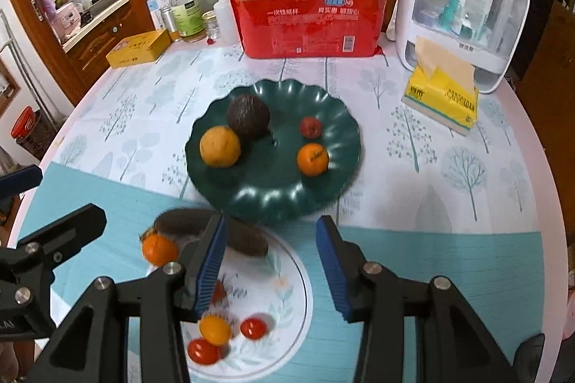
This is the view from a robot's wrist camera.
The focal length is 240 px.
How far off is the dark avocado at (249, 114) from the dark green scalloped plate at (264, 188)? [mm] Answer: 98
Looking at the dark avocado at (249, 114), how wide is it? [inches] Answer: 2.5
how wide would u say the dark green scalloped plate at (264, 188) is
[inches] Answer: 9.4
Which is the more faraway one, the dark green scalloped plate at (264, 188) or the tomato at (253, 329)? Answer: dark green scalloped plate
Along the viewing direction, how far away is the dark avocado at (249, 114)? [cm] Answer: 31.7
